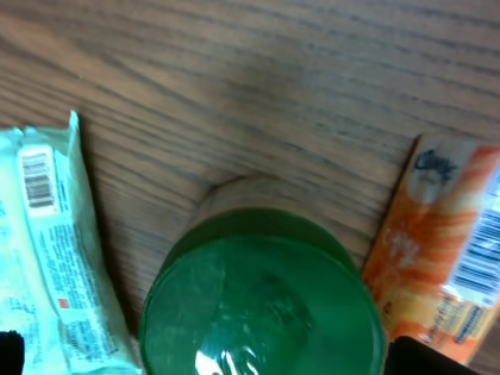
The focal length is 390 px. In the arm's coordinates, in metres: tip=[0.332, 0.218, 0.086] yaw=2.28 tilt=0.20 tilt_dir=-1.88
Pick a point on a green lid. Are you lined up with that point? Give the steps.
Green lid: pixel (263, 337)
Going straight down, the gripper lands at: (208, 338)
Error right in the picture ≈ 0.014 m
Error up in the picture ≈ 0.001 m
Picture right, in the arm's axes = (cos(yaw), sin(yaw)) = (cos(2.28), sin(2.28)) = (-0.651, 0.759)
Picture up, in the arm's axes = (-sin(yaw), cos(yaw)) = (-0.759, -0.651)
Move = error right * picture right + error up * picture up = 0.014 * (-0.651, 0.759) + 0.001 * (-0.759, -0.651) = (-0.010, 0.010) m
New position = tip + move = (0.332, 0.218) + (-0.010, 0.010) = (0.322, 0.228) m
Distance to move = sqrt((-0.010)^2 + 0.010^2) = 0.014 m
Lined up (within 0.02 m)? 0.014 < 0.02, so yes
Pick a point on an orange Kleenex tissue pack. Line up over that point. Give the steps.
Orange Kleenex tissue pack: pixel (480, 195)
Going straight down, the gripper lands at: (208, 338)
Error right in the picture ≈ 0.080 m
Error up in the picture ≈ 0.033 m
Picture right, in the arm's axes = (cos(yaw), sin(yaw)) = (cos(2.28), sin(2.28)) = (-0.651, 0.759)
Picture up, in the arm's axes = (-sin(yaw), cos(yaw)) = (-0.759, -0.651)
Move = error right * picture right + error up * picture up = 0.080 * (-0.651, 0.759) + 0.033 * (-0.759, -0.651) = (-0.077, 0.039) m
New position = tip + move = (0.332, 0.218) + (-0.077, 0.039) = (0.255, 0.257) m
Distance to move = sqrt((-0.077)^2 + 0.039^2) = 0.086 m
Lined up already (within 0.02 m)? 0.086 >= 0.02, so no
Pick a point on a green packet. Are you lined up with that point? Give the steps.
Green packet: pixel (7, 188)
Going straight down, the gripper lands at: (208, 338)
Error right in the picture ≈ -0.098 m
Error up in the picture ≈ 0.024 m
Picture right, in the arm's axes = (cos(yaw), sin(yaw)) = (cos(2.28), sin(2.28)) = (-0.651, 0.759)
Picture up, in the arm's axes = (-sin(yaw), cos(yaw)) = (-0.759, -0.651)
Move = error right * picture right + error up * picture up = -0.098 * (-0.651, 0.759) + 0.024 * (-0.759, -0.651) = (0.046, -0.090) m
New position = tip + move = (0.332, 0.218) + (0.046, -0.090) = (0.378, 0.128) m
Distance to move = sqrt(0.046^2 + (-0.090)^2) = 0.101 m
Lined up (within 0.02 m)? 0.101 >= 0.02, so no
